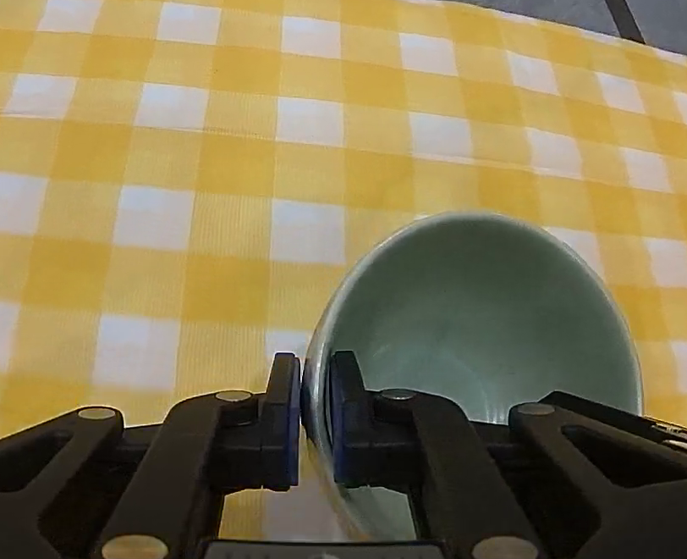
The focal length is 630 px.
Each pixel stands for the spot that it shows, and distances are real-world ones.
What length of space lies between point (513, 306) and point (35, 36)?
9.72 inches

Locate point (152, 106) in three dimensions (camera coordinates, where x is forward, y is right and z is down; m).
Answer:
(0.261, -0.084, -0.075)

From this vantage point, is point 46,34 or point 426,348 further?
point 46,34

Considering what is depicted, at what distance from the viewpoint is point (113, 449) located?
0.297 ft

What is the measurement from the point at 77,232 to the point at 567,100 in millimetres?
255

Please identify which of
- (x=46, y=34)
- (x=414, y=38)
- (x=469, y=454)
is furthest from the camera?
(x=414, y=38)

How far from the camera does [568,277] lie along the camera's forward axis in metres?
0.175

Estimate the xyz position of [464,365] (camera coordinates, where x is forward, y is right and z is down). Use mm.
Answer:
(195, 38, 27)

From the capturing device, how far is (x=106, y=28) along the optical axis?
10.77 inches

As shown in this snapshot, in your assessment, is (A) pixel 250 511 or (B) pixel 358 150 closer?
(A) pixel 250 511

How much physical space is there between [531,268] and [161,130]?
165 mm

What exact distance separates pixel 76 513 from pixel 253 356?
0.152 m

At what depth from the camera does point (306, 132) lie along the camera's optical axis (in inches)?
10.70

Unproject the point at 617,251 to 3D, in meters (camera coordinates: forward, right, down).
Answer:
(0.285, 0.132, -0.011)

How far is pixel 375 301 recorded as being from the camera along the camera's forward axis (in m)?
0.177

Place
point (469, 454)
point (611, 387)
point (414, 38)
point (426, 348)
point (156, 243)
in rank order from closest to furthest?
point (469, 454) → point (611, 387) → point (426, 348) → point (156, 243) → point (414, 38)

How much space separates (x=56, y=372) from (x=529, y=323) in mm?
160

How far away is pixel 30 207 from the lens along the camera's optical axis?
22.8 cm

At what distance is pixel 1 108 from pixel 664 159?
1.126ft

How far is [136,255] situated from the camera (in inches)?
9.12

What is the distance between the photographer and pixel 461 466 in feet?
0.273

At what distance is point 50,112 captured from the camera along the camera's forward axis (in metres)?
0.248

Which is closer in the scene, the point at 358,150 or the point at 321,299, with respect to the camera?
the point at 321,299
